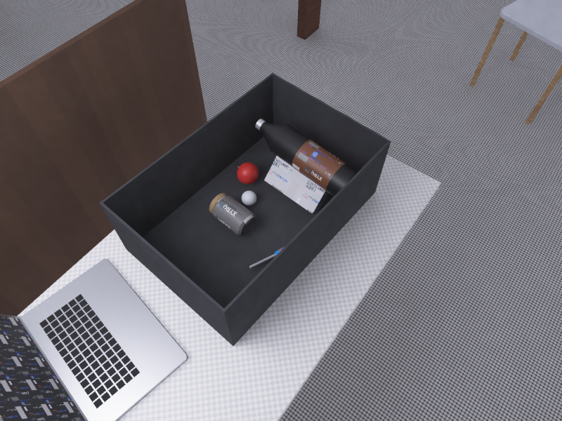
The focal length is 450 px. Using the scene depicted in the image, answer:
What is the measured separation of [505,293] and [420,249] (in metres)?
0.381

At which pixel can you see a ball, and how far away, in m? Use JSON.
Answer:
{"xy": [249, 198], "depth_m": 1.250}

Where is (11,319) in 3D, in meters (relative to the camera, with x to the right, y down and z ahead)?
(-0.630, 0.256, 1.046)

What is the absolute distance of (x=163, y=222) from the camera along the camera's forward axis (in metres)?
1.248

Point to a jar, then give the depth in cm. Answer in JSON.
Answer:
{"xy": [232, 214], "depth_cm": 118.3}

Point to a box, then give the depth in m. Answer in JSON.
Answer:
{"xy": [296, 186], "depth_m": 1.256}

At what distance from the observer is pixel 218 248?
47.42 inches

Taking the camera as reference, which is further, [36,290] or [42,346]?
[36,290]

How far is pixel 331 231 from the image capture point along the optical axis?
1.171 metres

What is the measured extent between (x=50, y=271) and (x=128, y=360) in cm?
80.1

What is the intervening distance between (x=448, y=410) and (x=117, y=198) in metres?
1.361

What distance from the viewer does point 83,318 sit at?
1.082 m

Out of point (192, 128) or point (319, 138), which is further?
point (192, 128)

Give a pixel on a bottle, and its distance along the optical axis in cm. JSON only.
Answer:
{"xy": [306, 156], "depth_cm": 115.5}

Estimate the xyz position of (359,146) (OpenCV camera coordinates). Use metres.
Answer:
(0.214, -0.176, 1.220)

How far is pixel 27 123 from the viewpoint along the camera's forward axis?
1258mm

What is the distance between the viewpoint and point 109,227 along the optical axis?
1.793m

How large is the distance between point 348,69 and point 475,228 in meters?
1.212

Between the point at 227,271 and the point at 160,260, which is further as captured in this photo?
the point at 227,271

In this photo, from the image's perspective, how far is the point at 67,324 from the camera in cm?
107.4

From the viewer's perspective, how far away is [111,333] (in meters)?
1.063
